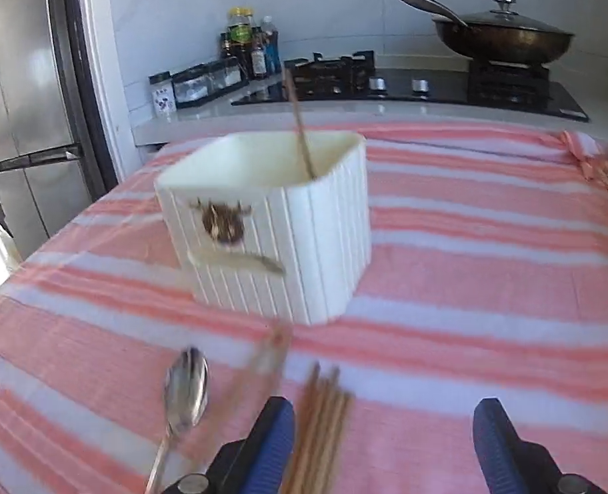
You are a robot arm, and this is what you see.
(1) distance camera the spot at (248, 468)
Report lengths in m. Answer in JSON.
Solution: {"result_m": 0.081}
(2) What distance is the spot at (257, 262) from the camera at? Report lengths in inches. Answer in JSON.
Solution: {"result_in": 12.6}
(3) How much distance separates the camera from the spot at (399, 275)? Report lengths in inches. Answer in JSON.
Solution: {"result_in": 14.5}
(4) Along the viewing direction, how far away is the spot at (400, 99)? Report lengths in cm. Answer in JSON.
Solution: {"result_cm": 74.1}
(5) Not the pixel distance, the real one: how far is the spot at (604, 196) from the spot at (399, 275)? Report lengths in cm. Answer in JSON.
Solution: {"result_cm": 33.8}
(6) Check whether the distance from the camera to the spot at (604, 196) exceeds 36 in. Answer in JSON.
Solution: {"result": false}
